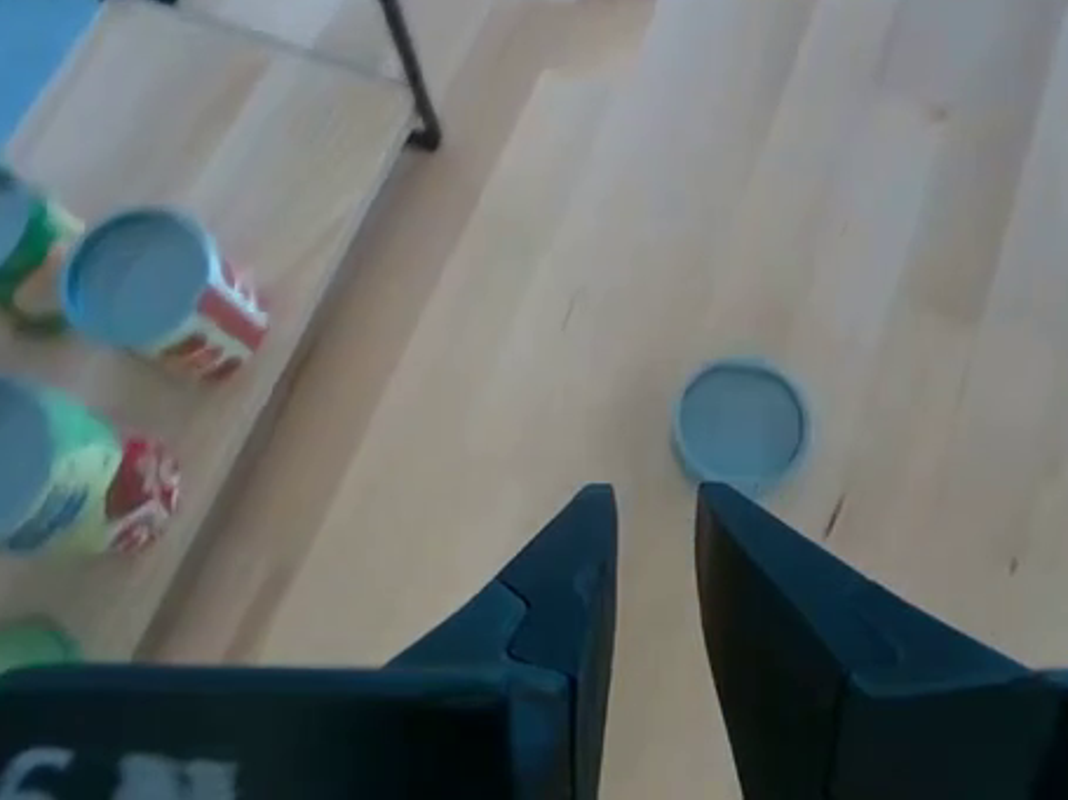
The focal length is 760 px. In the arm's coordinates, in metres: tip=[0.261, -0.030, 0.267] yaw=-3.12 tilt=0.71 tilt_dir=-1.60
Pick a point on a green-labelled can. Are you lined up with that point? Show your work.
Green-labelled can: at (12, 472)
Where the gripper would land if lowered vertically: (579, 626)
Offset right in the picture ≈ -0.209 m
Offset up in the picture ≈ 0.047 m
Picture right, in the arm's axes = (cos(yaw), sin(yaw)) = (cos(-3.12), sin(-3.12)) = (-1.000, -0.022)
Picture up, in the arm's axes = (-sin(yaw), cos(yaw)) = (0.022, -1.000)
Move = offset right * picture right + offset up * picture up = -0.209 * (-1.000, -0.022) + 0.047 * (0.022, -1.000) = (0.210, -0.042) m
Goal = tip + move = (0.261, -0.030) + (0.210, -0.042) = (0.471, -0.072) m
Distance to move = sqrt(0.210^2 + (-0.042)^2) = 0.214 m
Lined up (within 0.02 m)? 0.214 >= 0.02, so no
